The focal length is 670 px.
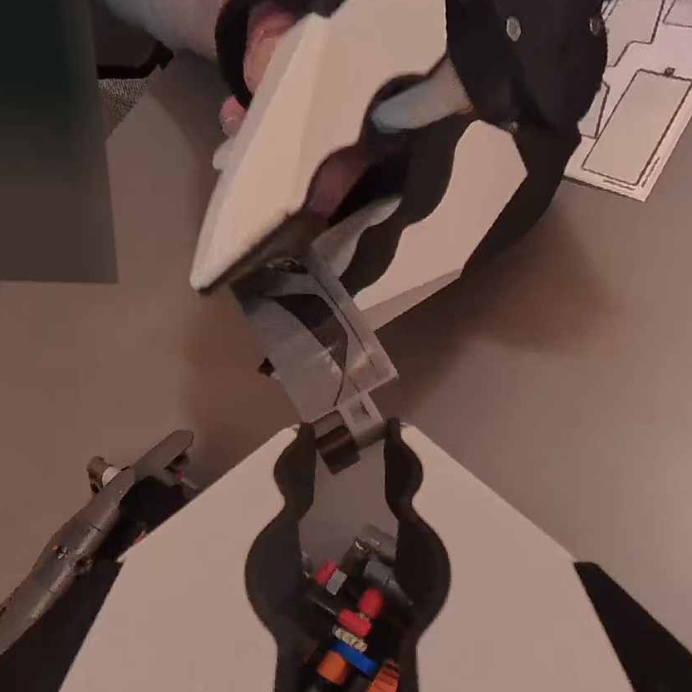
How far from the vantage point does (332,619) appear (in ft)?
0.612

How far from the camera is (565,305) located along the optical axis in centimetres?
26.4

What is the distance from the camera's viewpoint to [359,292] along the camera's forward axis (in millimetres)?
174

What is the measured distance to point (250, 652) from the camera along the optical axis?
73 mm

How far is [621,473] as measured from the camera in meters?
0.226

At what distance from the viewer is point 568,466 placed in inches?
9.08

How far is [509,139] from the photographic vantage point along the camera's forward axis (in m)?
0.212

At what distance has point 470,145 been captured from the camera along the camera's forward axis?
0.201 m

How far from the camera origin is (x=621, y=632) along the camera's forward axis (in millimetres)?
77
